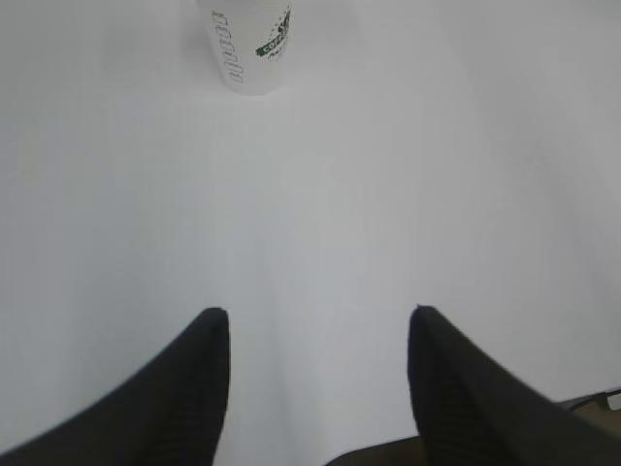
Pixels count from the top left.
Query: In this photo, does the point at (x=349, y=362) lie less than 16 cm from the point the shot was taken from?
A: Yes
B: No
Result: B
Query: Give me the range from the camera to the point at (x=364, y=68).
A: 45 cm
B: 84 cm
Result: A
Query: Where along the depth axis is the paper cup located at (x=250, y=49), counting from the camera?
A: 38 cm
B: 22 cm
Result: A
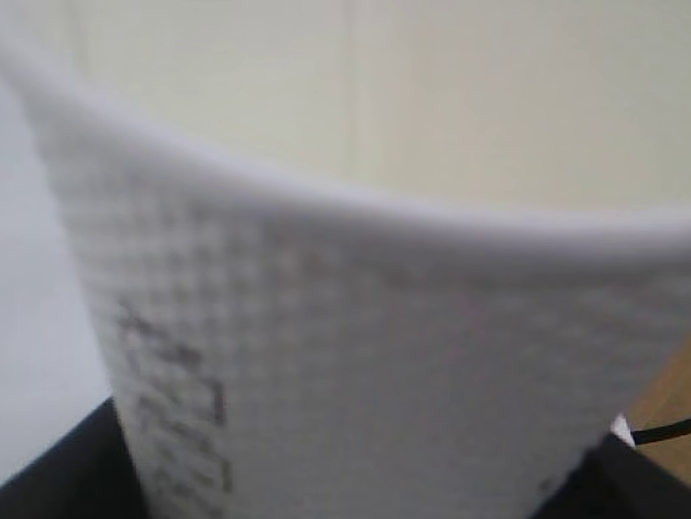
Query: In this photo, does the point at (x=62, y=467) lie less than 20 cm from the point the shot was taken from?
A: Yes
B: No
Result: A
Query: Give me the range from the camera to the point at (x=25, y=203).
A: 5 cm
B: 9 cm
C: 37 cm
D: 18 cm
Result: C
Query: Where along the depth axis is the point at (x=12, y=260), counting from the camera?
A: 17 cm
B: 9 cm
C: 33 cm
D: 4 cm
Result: C
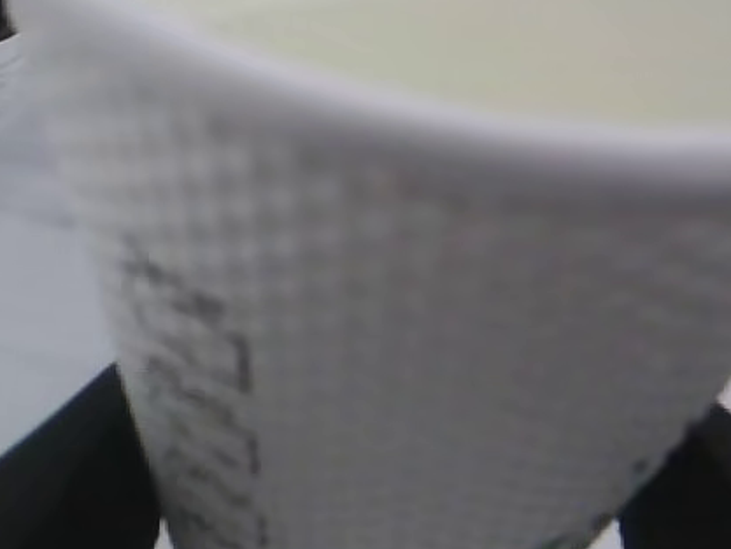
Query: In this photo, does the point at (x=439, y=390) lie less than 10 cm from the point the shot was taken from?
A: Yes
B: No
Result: A
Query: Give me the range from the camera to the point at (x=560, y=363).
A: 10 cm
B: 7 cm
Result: B
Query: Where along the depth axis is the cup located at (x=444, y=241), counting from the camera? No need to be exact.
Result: 6 cm
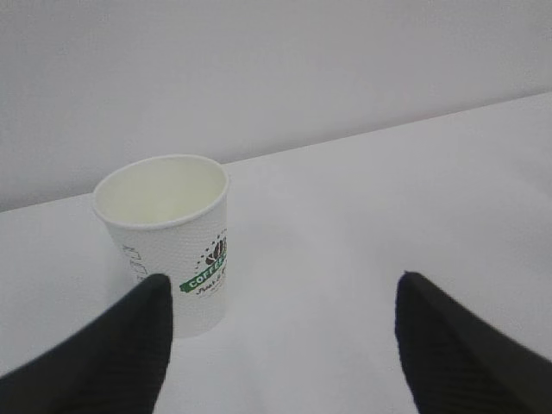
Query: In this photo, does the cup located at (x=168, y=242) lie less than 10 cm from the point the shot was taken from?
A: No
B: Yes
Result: A
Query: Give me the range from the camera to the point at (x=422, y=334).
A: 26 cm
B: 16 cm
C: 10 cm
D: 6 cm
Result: C
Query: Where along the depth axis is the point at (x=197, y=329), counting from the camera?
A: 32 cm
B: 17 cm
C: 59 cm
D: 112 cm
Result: A
